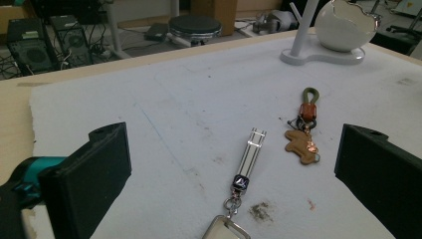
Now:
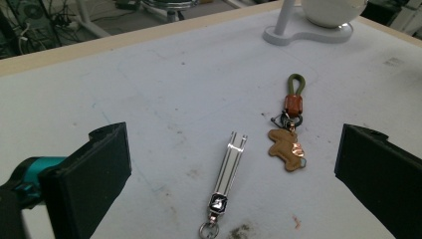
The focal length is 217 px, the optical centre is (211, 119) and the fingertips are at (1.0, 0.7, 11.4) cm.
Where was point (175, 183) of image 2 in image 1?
[203, 166]
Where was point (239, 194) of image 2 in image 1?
[259, 179]
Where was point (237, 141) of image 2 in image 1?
[256, 137]
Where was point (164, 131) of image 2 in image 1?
[194, 127]
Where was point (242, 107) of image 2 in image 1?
[261, 111]
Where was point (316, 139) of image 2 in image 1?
[330, 141]
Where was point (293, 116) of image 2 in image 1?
[308, 121]
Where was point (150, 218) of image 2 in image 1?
[182, 191]
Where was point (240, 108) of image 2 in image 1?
[259, 112]
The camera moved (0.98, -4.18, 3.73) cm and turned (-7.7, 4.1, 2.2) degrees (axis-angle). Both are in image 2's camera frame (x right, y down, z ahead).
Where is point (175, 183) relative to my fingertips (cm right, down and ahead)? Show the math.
Match in image 1: (203, 166)
Lens distortion: small
Without the rotation = (203, 166) rotated by (7.7, -4.1, -2.2) degrees = (189, 137)
Disparity in y = 137 − 183 = -46 px
Pixels from centre = 137 − 119 = 18 px
Depth = (focal length × move down − pixels from centre × move ahead) / disparity = (217 × (-4.18) − 18 × 3.73) / (-46) = (-907.06 − 67.14) / (-46) = -974.2 / (-46) = 21.2 cm
Right of the camera = (x − centre x) × depth / focal length = (175 − 211) × 21.2 / 217 = -3.5 cm
Down from the camera = (y − centre y) × depth / focal length = (183 − 119) × 21.2 / 217 = 6.3 cm
Offset = (right, down, depth) − fingertips = (-3.5, 6.3, 21.2) − (1.0, 0.7, 11.4) = (-4.5, 5.6, 9.8) cm
Would closing now pinch that exact spot? no
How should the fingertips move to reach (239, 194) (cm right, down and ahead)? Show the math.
Match in image 1: (259, 179)
Lens distortion: small
Without the rotation = (259, 179) rotated by (7.7, -4.1, -2.2) degrees = (243, 146)
Disparity in y = 146 − 194 = -48 px
Pixels from centre = 146 − 119 = 27 px
Depth = (focal length × move down − pixels from centre × move ahead) / disparity = (217 × (-4.18) − 27 × 3.73) / (-48) = (-907.06 − 100.71) / (-48) = -1007.77 / (-48) = 21.0 cm
Right of the camera = (x − centre x) × depth / focal length = (239 − 211) × 21.0 / 217 = 2.7 cm
Down from the camera = (y − centre y) × depth / focal length = (194 − 119) × 21.0 / 217 = 7.3 cm
Offset = (right, down, depth) − fingertips = (2.7, 7.3, 21.0) − (1.0, 0.7, 11.4) = (1.7, 6.6, 9.6) cm
Would closing now pinch that exact spot? no
